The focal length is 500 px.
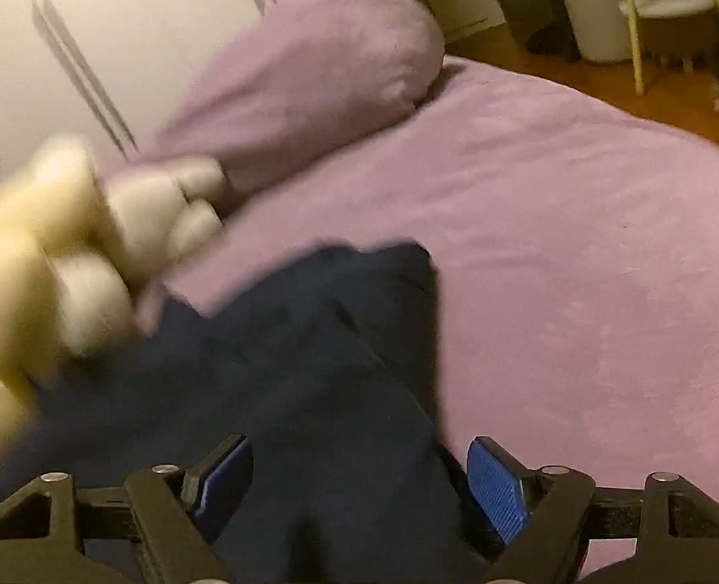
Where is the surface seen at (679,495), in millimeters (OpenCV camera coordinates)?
(58, 36, 72)

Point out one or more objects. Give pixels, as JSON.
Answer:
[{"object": "garment", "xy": [283, 355]}]

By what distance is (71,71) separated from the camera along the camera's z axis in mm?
1703

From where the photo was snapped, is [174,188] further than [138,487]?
Yes

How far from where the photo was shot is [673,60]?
150.4 cm

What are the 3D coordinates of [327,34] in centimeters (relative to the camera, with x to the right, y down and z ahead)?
(-4.4, -35.9, 63.8)

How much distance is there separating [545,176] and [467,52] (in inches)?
107.65

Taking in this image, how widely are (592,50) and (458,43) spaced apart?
138.9 centimetres

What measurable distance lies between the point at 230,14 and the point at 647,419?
6.624 feet

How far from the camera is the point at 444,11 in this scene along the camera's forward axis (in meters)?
3.04

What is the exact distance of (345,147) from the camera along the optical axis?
681 millimetres

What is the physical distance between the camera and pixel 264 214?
0.63 meters

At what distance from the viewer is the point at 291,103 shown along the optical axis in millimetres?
652

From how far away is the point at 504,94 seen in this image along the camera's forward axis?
565 mm

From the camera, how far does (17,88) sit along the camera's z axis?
1674mm

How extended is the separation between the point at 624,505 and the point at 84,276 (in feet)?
1.94

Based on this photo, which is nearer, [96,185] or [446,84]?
[96,185]

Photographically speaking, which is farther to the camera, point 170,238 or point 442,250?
point 170,238
